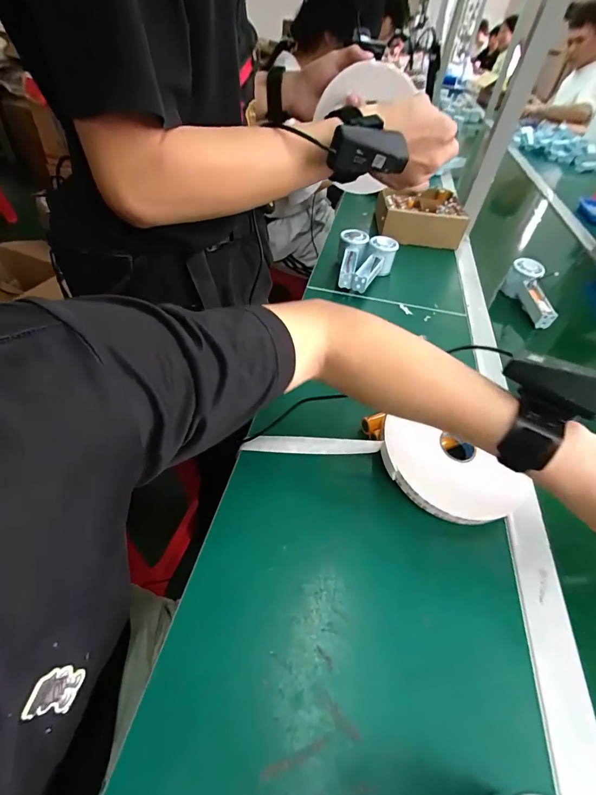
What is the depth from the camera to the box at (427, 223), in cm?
87.6
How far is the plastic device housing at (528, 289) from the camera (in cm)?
69.4
